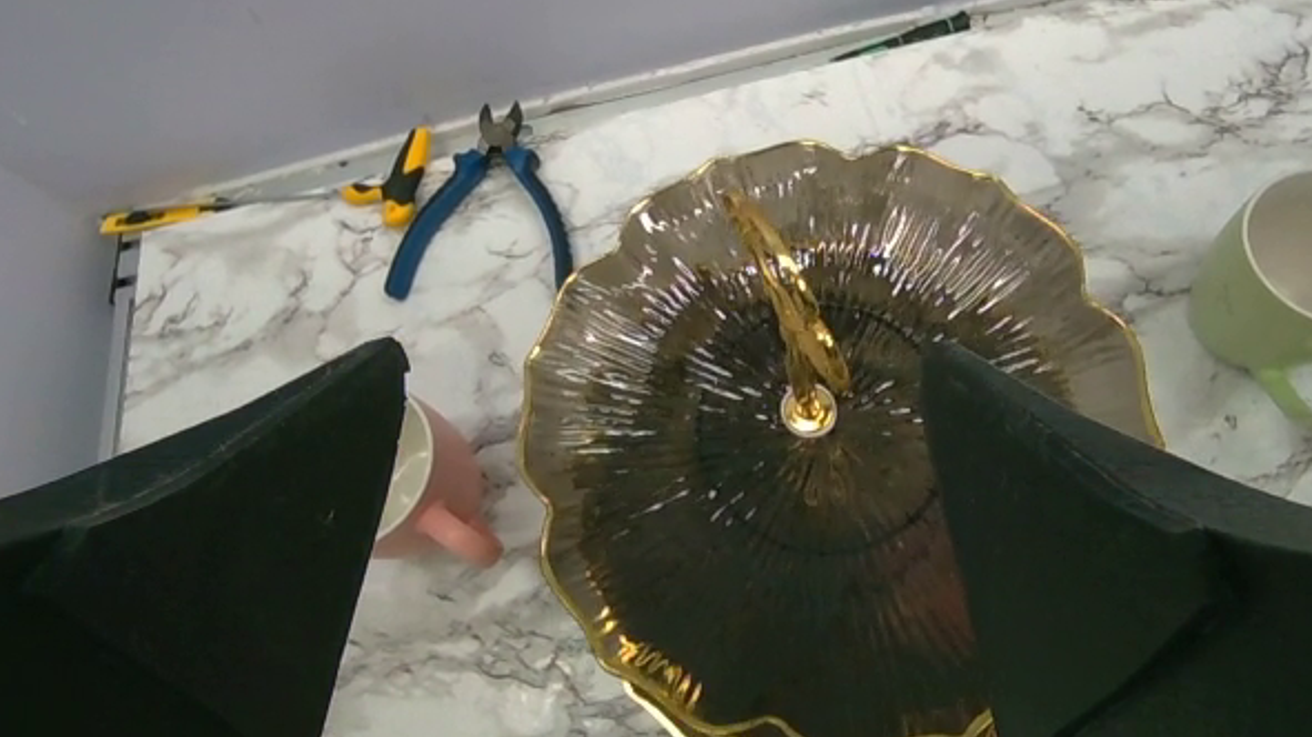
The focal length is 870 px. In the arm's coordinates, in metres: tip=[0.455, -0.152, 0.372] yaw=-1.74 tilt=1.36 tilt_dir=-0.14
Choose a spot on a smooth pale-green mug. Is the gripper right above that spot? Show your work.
Smooth pale-green mug: at (1302, 274)
Going straight down, the gripper lands at: (718, 488)
Error right in the picture: about 0.285 m
Error up in the picture: about 0.141 m
Picture right, in the arm's axes = (cos(yaw), sin(yaw)) = (cos(-1.74), sin(-1.74)) = (-0.168, -0.986)
Picture up, in the arm's axes = (-sin(yaw), cos(yaw)) = (0.986, -0.168)
Move = error right * picture right + error up * picture up = 0.285 * (-0.168, -0.986) + 0.141 * (0.986, -0.168) = (0.091, -0.305) m
New position = tip + move = (0.455, -0.152) + (0.091, -0.305) = (0.546, -0.457) m
Length of the move = sqrt(0.091^2 + (-0.305)^2) = 0.318 m
Lined up (within 0.02 m)? 0.318 >= 0.02, so no
